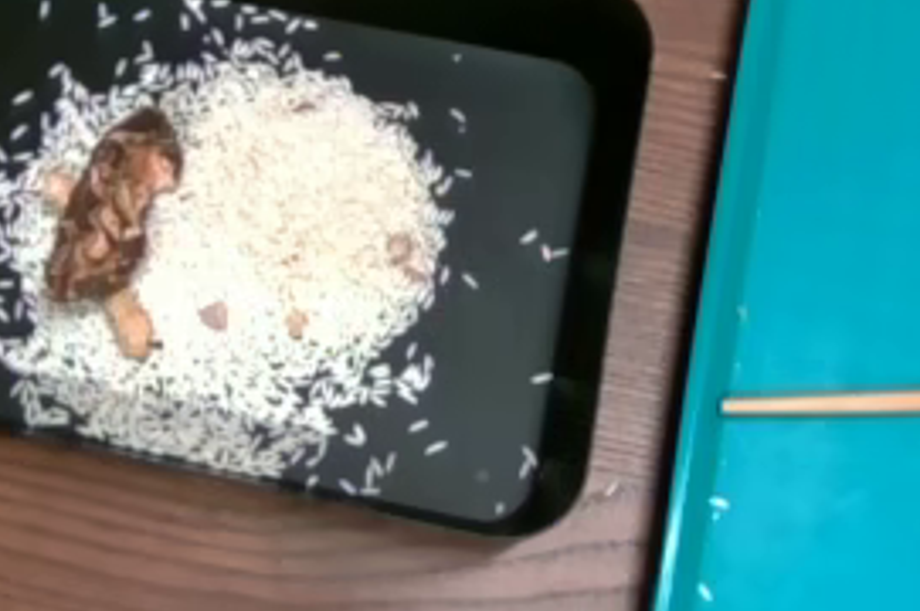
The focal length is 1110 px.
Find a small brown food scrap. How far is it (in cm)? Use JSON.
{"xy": [137, 164], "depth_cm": 36.7}
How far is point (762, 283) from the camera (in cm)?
36.6
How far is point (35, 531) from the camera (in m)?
0.35
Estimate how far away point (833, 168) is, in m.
0.38
